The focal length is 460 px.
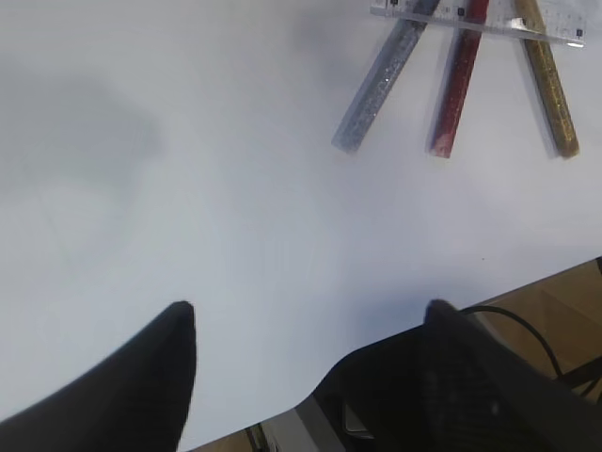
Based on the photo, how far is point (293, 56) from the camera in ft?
1.018

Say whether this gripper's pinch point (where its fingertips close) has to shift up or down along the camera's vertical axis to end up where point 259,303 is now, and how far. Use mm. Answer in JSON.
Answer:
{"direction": "down", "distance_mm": 33}

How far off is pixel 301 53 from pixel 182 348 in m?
0.248

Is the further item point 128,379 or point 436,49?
point 436,49

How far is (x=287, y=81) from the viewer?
0.311 m

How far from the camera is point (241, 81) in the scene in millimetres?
304

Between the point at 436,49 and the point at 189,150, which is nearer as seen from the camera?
the point at 189,150

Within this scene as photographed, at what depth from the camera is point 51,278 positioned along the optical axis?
0.944 ft

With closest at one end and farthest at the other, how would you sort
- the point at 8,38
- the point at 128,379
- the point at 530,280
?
the point at 128,379
the point at 8,38
the point at 530,280

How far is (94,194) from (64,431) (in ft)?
0.806

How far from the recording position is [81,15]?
0.277 m

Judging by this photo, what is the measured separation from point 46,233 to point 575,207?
38.9 cm

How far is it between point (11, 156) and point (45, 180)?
0.88 inches

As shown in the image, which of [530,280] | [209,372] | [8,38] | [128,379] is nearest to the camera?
[128,379]

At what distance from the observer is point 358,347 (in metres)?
0.343

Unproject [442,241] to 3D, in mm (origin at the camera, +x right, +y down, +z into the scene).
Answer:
(107, 24, 352)

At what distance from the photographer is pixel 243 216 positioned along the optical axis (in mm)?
313

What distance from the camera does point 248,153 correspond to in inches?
12.19

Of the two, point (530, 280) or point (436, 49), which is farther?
point (530, 280)

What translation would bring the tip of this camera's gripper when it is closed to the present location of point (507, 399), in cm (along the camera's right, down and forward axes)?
(3.1, -0.1, -4.5)

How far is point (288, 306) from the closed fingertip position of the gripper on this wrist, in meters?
0.210

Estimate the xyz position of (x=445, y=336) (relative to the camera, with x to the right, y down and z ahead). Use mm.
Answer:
(32, 28, 102)

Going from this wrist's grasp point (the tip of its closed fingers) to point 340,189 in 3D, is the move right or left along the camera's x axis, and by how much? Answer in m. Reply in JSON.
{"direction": "right", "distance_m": 0.026}

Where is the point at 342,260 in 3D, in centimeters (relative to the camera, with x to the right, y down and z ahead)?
(3.0, 3.6, 33.3)

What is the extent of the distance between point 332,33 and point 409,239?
0.513 feet

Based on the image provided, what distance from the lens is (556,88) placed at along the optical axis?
1.150ft

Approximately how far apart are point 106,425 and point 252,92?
0.856 feet
